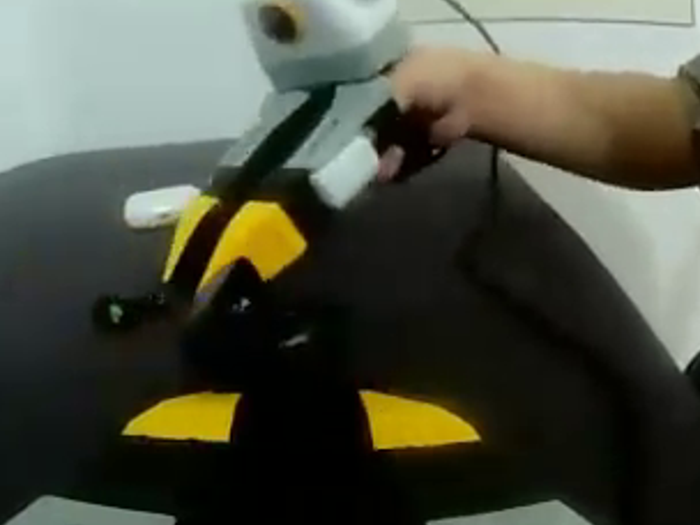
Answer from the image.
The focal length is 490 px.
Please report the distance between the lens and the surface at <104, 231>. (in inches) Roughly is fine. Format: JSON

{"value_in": 12}

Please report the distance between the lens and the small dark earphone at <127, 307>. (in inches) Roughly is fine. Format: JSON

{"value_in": 8}

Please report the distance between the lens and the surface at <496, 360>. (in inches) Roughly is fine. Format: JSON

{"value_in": 7}

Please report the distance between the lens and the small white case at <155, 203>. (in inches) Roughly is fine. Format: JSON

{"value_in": 12}

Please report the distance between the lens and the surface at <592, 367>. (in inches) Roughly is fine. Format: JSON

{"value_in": 6}

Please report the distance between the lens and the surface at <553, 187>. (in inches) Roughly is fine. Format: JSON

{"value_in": 26}

